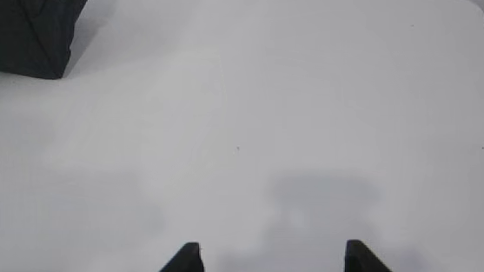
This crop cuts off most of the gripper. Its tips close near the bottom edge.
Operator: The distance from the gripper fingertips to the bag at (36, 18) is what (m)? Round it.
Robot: 0.39 m
